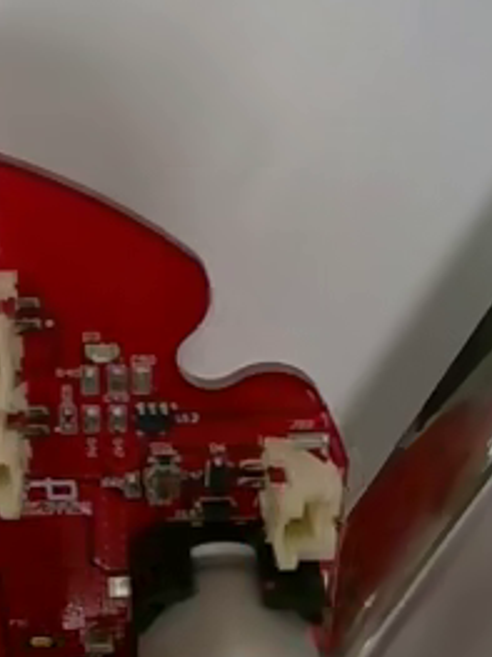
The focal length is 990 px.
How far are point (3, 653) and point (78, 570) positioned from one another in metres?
0.013

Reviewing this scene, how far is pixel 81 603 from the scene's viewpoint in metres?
0.098

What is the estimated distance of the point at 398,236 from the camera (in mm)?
121

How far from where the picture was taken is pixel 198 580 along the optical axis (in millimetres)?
90

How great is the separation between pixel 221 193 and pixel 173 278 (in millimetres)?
30

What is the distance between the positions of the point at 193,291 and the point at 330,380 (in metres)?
0.042

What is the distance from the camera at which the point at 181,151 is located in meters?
0.109

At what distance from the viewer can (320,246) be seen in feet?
0.387

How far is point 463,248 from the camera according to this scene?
0.407 feet

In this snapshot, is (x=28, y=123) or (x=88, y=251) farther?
(x=28, y=123)

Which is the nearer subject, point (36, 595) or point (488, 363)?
point (36, 595)

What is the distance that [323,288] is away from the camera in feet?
0.393

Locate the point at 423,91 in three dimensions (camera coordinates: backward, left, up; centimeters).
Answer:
(-11.5, -2.0, 2.7)

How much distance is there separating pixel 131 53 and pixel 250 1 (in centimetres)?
1.4

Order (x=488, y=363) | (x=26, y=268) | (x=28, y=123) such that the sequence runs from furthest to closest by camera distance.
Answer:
(x=488, y=363) > (x=28, y=123) > (x=26, y=268)

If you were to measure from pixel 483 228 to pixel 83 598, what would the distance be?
0.065m

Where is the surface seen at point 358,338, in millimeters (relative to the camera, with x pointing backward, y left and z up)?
(-124, -13, -1)

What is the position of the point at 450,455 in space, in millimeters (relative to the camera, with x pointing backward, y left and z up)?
(-128, -25, -16)

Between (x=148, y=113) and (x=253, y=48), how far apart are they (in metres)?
0.013

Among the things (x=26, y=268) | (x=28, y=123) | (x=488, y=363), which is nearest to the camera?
(x=26, y=268)

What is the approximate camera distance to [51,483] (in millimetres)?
91

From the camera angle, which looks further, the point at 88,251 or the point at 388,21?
the point at 388,21

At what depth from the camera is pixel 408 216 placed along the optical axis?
0.394 feet
